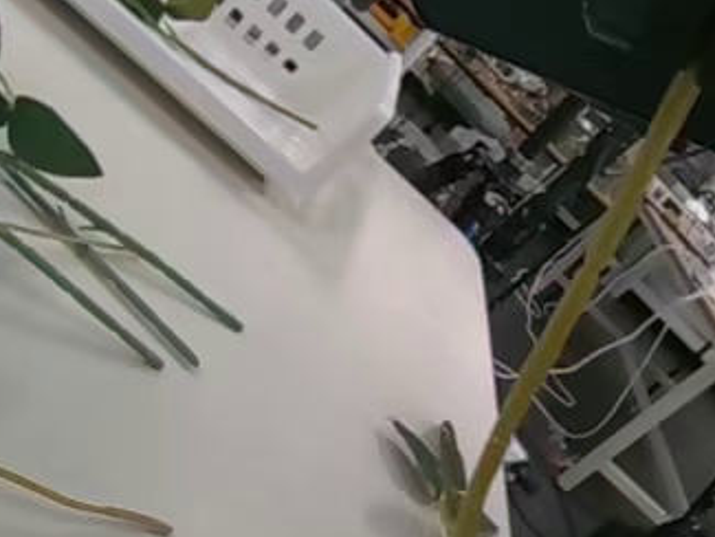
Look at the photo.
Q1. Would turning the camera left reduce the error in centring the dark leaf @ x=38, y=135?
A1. yes

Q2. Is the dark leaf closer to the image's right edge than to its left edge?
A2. no

